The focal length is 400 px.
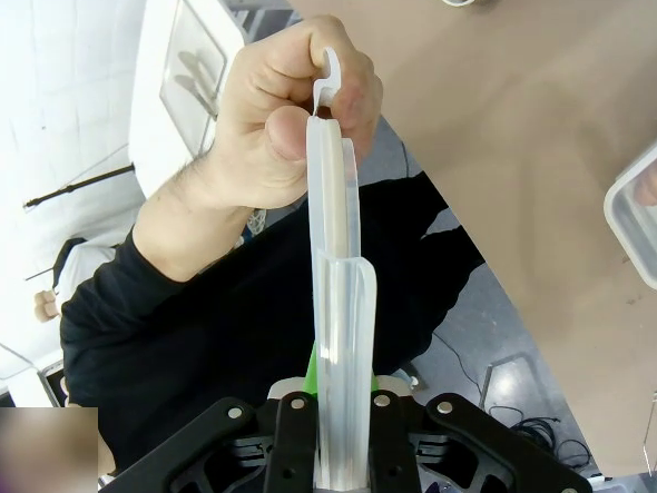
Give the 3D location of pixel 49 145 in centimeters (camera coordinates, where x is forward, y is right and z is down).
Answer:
(189.3, -161.4, -58.2)

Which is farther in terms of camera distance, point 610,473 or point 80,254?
point 80,254

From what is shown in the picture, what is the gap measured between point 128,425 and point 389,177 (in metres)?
1.572

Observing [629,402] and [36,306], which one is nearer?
[629,402]

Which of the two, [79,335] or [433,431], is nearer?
[433,431]

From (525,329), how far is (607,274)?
126.5cm

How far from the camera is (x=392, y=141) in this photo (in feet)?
5.639

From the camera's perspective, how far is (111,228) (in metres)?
2.978

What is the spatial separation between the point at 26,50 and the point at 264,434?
2.070 metres

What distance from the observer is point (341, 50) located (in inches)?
7.22

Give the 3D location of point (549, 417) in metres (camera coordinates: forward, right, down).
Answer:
(1.597, 1.048, 0.816)

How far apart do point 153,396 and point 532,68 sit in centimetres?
61.7

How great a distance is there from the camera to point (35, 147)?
5.977 ft

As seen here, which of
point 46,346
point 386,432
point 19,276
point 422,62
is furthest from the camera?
point 46,346

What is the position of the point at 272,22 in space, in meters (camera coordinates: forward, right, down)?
(1.904, -0.298, -1.186)

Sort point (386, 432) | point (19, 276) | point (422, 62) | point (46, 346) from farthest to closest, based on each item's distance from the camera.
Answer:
point (46, 346), point (19, 276), point (422, 62), point (386, 432)

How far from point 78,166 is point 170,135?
1.435m

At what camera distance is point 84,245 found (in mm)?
2490

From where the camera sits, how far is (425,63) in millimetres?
502

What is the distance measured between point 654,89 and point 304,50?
1.231 ft

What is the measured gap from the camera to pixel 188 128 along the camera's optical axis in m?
1.115

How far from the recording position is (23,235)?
7.571 feet

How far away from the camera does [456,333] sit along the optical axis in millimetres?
1857
